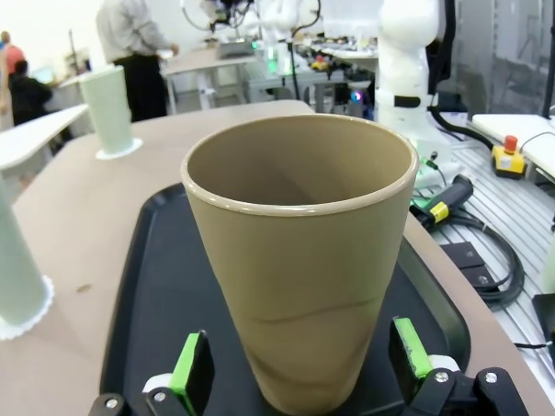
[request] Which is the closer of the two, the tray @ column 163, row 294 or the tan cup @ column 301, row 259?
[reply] tan cup
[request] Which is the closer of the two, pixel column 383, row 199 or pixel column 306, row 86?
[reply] pixel column 383, row 199
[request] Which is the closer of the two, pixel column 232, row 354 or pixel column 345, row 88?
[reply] pixel column 232, row 354
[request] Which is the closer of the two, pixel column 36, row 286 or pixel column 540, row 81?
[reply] pixel column 36, row 286
